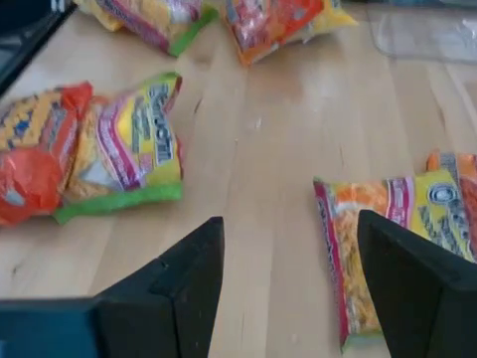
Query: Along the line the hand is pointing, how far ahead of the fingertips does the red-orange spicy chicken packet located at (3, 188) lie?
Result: Around 13.6 centimeters forward.
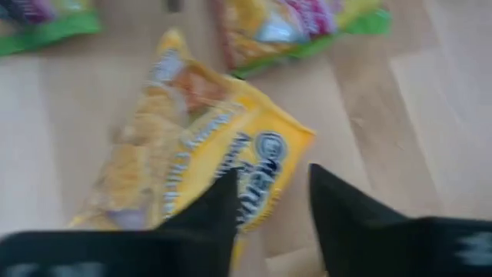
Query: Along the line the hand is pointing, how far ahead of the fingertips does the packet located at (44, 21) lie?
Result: Around 10.2 centimeters forward.
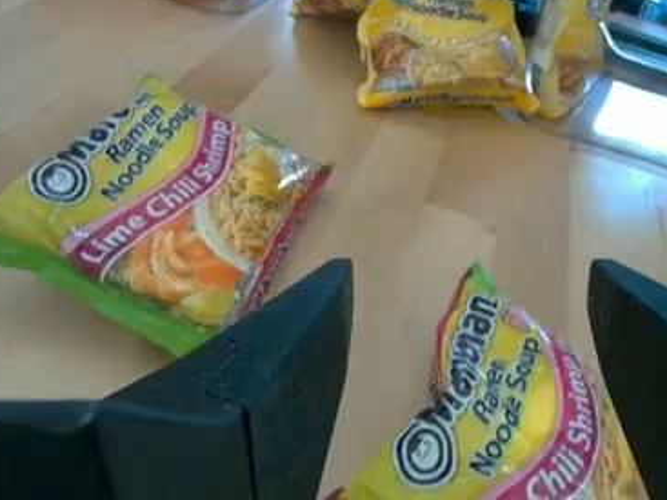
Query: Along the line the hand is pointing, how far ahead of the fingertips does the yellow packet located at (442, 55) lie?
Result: Around 34.8 centimeters forward.
